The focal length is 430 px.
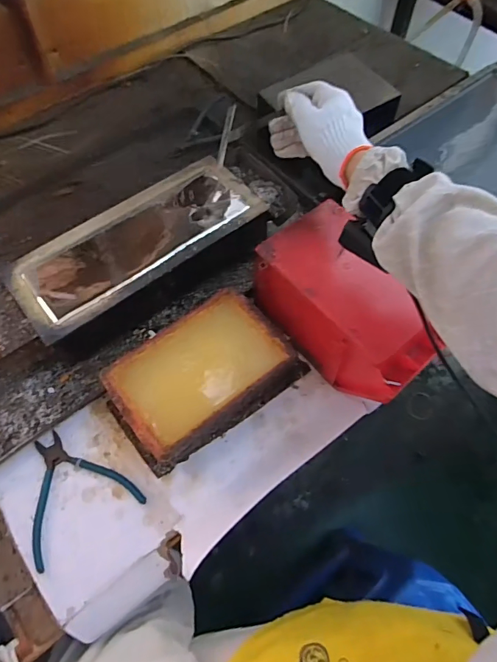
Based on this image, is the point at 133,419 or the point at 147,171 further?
the point at 147,171

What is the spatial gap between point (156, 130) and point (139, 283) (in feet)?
1.406

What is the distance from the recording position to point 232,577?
1.124 meters

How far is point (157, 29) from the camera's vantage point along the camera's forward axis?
927mm

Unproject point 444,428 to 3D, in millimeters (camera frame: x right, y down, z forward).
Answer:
(615, 305, 1348)

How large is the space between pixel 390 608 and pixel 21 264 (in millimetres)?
610

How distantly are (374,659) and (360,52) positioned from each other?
1107 millimetres

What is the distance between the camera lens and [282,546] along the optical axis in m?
1.134

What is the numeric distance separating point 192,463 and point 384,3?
1.490 metres

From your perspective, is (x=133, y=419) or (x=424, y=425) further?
(x=424, y=425)

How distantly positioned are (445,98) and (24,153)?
2.572 ft

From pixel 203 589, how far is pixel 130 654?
0.740m

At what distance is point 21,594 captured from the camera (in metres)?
0.474

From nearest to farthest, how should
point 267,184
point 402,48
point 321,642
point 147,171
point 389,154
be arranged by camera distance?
point 389,154 → point 321,642 → point 267,184 → point 147,171 → point 402,48

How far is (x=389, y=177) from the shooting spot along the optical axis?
392 millimetres

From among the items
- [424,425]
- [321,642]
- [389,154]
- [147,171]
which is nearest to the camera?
[389,154]

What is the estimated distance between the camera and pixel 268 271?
1.721ft

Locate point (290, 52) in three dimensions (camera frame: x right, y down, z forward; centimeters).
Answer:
(9.4, -62.9, 97.0)

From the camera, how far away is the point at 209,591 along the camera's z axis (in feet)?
3.690

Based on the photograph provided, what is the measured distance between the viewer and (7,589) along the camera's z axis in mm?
475

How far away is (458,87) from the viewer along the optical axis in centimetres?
79.3

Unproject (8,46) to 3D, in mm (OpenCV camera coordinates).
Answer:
(-431, -512, 773)
